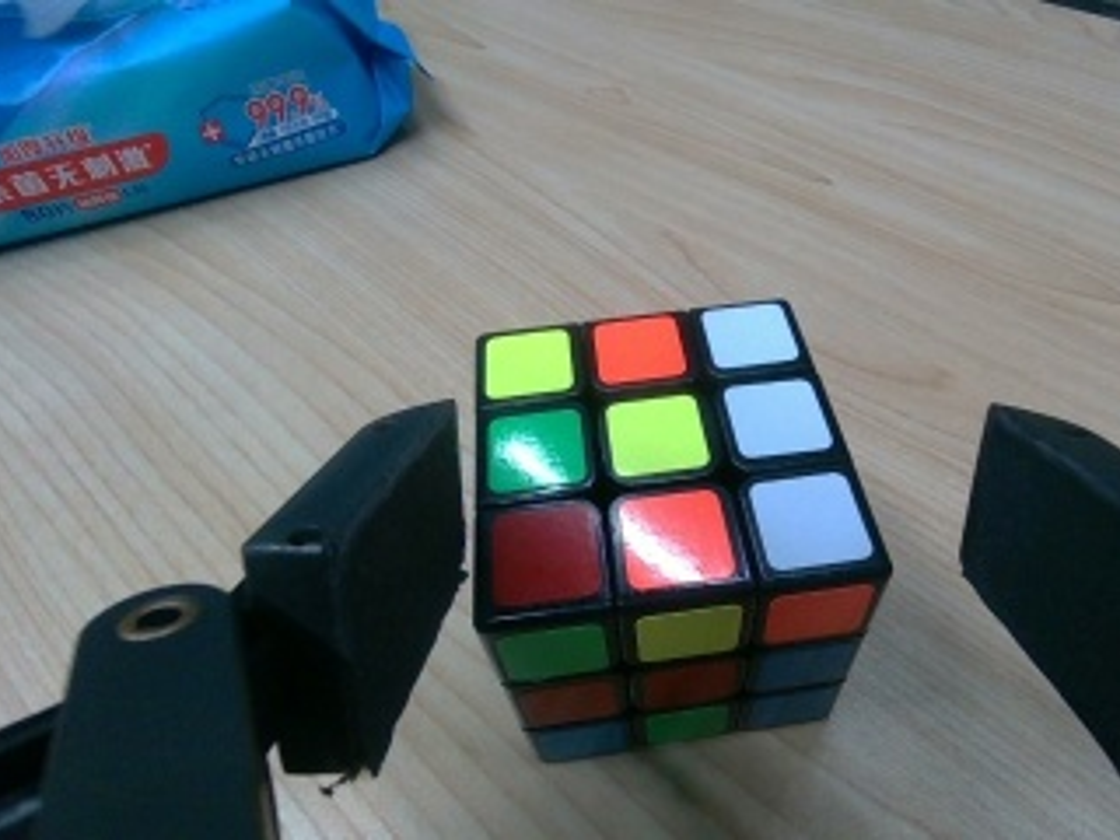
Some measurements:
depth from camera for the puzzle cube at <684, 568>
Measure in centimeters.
8.7 centimeters.

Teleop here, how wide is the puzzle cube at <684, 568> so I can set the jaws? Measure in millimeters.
46 millimeters.

